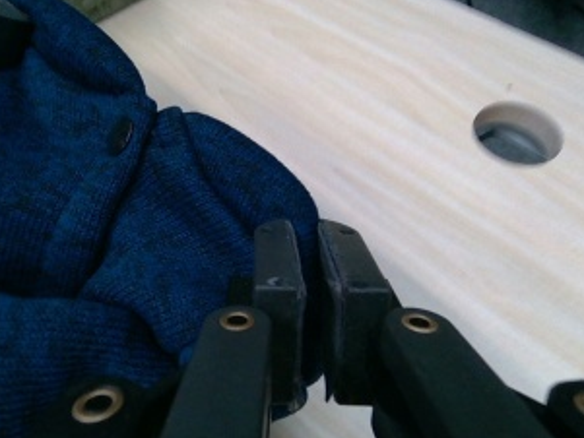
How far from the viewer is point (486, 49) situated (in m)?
0.298

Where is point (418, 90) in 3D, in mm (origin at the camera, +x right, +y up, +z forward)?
(81, 84, 280)

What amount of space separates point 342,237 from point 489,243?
15.9 cm

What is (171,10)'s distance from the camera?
1.080 feet

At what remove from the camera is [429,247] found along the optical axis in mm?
225

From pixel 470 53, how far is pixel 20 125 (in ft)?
0.914

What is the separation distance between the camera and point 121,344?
0.300ft

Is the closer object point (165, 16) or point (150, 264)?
point (150, 264)

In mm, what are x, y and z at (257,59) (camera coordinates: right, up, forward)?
(-25, 113, 296)

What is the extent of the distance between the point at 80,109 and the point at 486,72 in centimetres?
25.7

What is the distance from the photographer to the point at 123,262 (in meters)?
0.101

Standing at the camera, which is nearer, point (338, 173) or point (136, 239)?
point (136, 239)

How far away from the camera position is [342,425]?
183 millimetres

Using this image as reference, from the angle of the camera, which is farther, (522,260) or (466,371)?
(522,260)

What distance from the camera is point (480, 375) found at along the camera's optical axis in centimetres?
5.8

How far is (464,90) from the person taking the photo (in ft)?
0.918

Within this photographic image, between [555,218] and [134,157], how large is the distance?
0.718 feet
